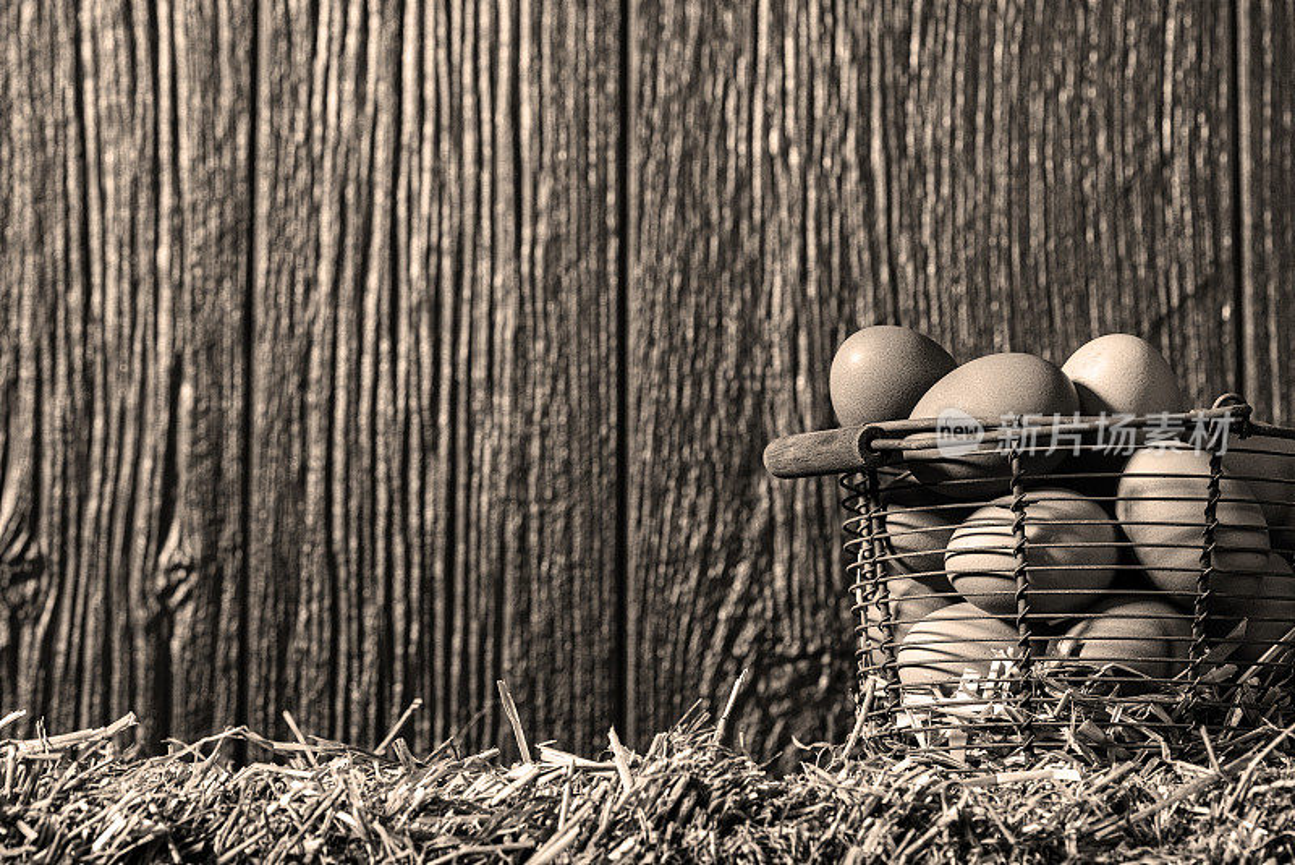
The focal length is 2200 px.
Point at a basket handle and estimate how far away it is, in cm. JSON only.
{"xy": [816, 452], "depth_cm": 72.9}
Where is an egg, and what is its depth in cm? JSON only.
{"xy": [1048, 554], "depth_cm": 68.8}
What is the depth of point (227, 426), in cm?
86.2
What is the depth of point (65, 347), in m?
0.86
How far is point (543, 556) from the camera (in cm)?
86.4
